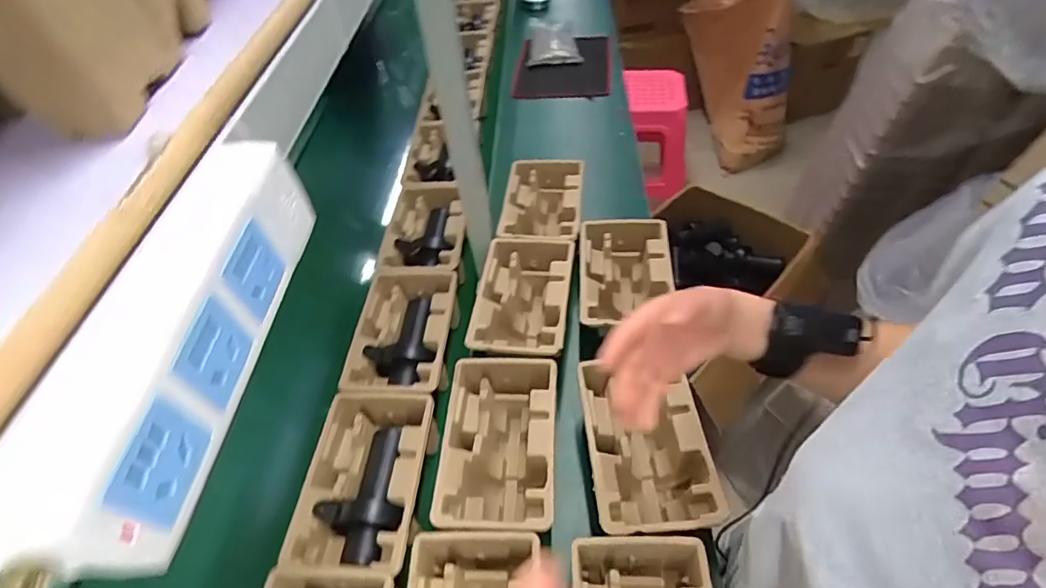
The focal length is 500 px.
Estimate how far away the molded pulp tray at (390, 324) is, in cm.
81.2
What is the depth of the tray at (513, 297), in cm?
83.8
